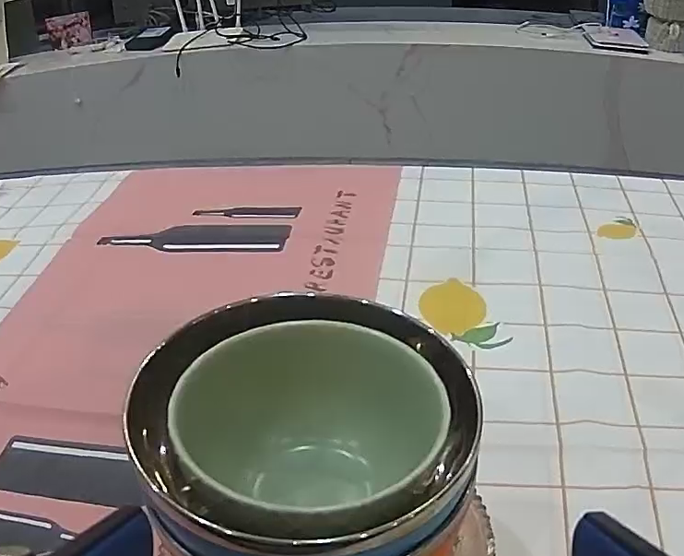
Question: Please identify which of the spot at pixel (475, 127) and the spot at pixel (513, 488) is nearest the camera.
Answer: the spot at pixel (513, 488)

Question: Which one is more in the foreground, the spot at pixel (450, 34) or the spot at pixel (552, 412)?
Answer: the spot at pixel (552, 412)

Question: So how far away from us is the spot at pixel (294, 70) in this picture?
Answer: approx. 1.62 meters

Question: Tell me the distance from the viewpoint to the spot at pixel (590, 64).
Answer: approx. 1.48 meters

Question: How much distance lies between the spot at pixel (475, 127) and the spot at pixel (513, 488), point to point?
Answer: approx. 1.39 meters

